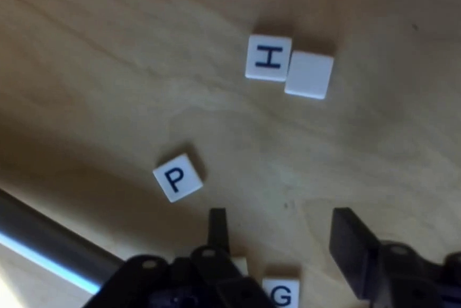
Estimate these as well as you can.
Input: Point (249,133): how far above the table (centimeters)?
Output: 0.0 centimetres.
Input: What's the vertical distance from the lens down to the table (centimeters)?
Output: 18.6 centimetres.
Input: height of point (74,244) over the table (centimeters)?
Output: 2.2 centimetres.
